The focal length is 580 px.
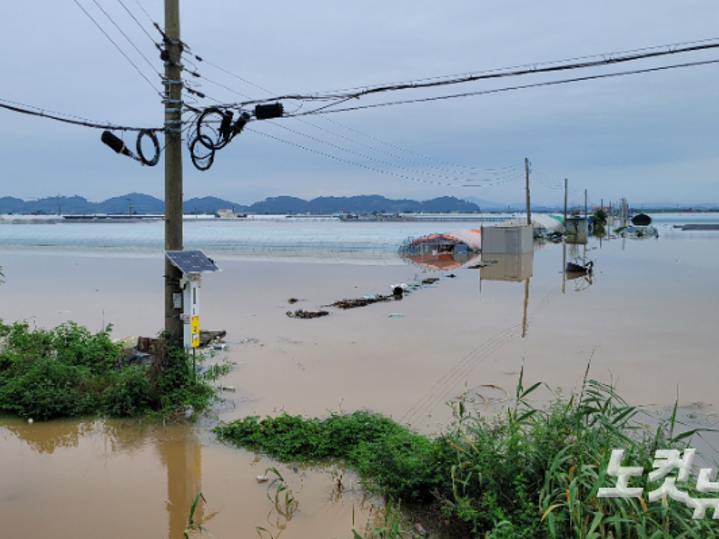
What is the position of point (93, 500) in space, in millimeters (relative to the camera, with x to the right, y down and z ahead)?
(-2387, 2077, 5128)

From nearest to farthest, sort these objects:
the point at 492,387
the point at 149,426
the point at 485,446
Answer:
the point at 485,446 < the point at 149,426 < the point at 492,387

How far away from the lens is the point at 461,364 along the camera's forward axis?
10.1 meters

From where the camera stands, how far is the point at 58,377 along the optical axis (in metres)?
7.47

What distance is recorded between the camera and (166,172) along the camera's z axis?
7964mm

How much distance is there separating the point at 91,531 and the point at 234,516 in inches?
44.8

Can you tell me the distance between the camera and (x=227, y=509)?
4991mm

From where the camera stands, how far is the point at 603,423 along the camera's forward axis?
4.18 metres

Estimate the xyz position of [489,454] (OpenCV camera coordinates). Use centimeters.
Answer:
(100, 143, 457)

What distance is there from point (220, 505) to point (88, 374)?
383 cm

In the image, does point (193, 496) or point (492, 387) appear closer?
point (193, 496)

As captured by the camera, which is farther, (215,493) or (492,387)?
(492,387)

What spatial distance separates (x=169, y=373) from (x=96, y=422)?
3.45 ft

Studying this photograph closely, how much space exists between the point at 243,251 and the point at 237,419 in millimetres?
27907

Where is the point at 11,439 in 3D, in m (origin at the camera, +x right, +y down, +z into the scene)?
(-3.97, 1.94, 6.45)

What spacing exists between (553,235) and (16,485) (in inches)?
2127

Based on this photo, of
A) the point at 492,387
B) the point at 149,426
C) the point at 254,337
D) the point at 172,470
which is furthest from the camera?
the point at 254,337

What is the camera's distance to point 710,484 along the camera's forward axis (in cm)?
303

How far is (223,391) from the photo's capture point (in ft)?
27.2

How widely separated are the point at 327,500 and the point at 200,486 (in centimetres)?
128

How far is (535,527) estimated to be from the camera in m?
3.93

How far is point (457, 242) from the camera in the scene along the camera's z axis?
33772 millimetres
